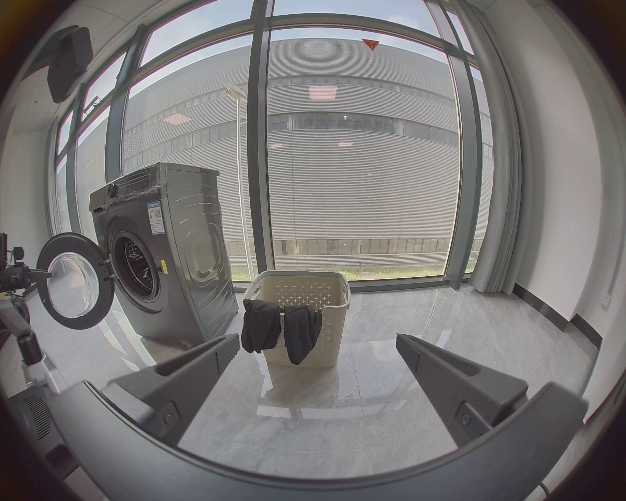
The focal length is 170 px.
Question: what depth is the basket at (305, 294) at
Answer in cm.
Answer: About 78.7 cm.

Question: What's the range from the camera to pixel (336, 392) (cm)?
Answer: Close to 53.2 cm.

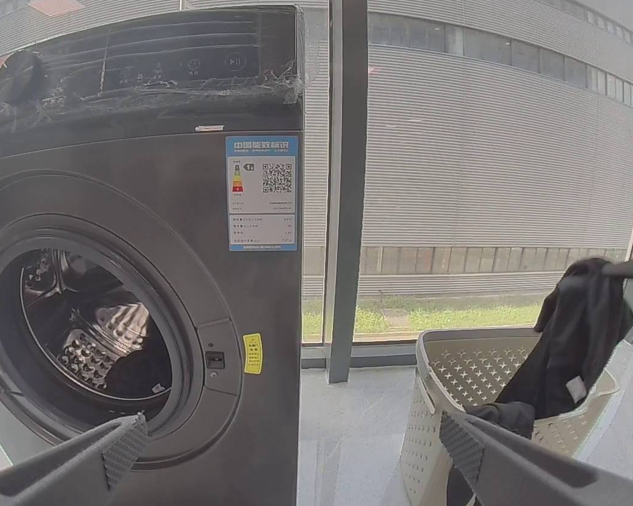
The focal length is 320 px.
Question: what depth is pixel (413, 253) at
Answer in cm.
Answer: About 104.2 cm.

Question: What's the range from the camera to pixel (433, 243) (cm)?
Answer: Close to 103.5 cm.

